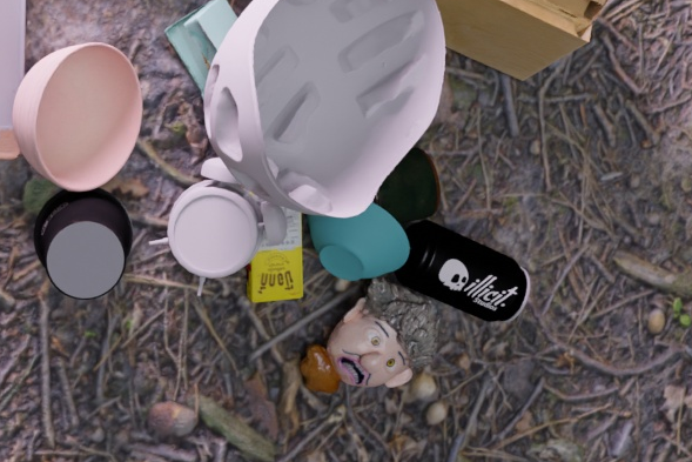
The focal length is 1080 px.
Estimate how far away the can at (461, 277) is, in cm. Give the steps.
Edge pixels: (404, 230), (530, 286)
Physical size across the line of sight ≈ 15.9 cm
Apparent size = √((530 - 404)² + (286 - 230)²) = 138 px
Depth = focal length · physical size / apparent size = 1080 · 15.9 / 138 = 124.4 cm
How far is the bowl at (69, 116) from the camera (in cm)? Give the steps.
Edge pixels: (78, 43), (78, 191)
Physical size across the line of sight ≈ 15.1 cm
Apparent size = 191 - 43 = 148 px
Depth = focal length · physical size / apparent size = 1080 · 15.1 / 148 = 110.2 cm
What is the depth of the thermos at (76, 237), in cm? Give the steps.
Edge pixels: (83, 191), (83, 299)
Physical size across the line of sight ≈ 10.7 cm
Apparent size = 299 - 191 = 108 px
Depth = focal length · physical size / apparent size = 1080 · 10.7 / 108 = 107.0 cm
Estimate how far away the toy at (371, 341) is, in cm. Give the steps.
Edge pixels: (307, 350), (437, 350)
Physical size across the line of sight ≈ 14.8 cm
Apparent size = 437 - 307 = 130 px
Depth = focal length · physical size / apparent size = 1080 · 14.8 / 130 = 123.0 cm
